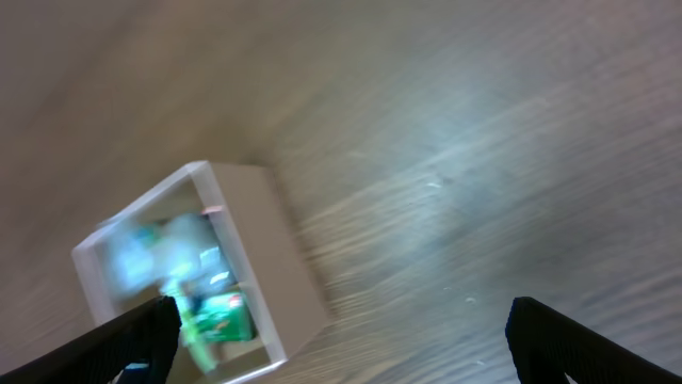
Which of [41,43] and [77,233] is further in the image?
[41,43]

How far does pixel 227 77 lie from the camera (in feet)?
1.378

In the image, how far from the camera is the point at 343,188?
0.362 meters

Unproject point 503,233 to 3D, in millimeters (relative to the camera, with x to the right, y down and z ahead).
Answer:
(146, 37, 304)

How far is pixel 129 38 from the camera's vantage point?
0.487 m

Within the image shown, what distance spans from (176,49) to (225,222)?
0.963 feet

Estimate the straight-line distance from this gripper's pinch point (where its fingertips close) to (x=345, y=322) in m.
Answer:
0.285

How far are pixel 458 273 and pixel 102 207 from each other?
49.6cm

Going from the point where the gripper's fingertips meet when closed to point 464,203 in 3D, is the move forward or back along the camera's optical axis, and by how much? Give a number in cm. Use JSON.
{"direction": "forward", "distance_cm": 22.1}

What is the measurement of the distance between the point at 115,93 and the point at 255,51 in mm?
244

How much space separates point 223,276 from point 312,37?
0.863 feet

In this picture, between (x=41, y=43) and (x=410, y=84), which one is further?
(x=41, y=43)

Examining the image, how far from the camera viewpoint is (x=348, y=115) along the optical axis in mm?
360

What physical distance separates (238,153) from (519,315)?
37.2cm

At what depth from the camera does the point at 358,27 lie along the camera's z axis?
1.166 ft

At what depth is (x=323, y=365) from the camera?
370 millimetres

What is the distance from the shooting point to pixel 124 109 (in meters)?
0.489

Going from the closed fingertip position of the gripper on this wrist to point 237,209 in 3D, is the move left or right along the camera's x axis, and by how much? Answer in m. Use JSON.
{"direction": "left", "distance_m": 0.090}

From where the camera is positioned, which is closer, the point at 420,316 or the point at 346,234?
the point at 420,316

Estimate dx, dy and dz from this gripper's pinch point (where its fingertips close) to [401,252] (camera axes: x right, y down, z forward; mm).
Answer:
(62, 25, 243)

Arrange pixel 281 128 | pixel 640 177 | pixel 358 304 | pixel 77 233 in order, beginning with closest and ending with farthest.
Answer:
pixel 640 177
pixel 358 304
pixel 281 128
pixel 77 233

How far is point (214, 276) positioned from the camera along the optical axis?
0.981ft

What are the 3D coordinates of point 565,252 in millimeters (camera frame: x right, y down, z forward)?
(189, 51, 286)

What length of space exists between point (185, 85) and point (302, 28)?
0.176m

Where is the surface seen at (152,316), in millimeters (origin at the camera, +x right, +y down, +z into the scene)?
(-46, 31, 85)

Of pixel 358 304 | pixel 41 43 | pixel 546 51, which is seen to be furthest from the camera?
pixel 41 43

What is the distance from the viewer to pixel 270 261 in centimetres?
31.3
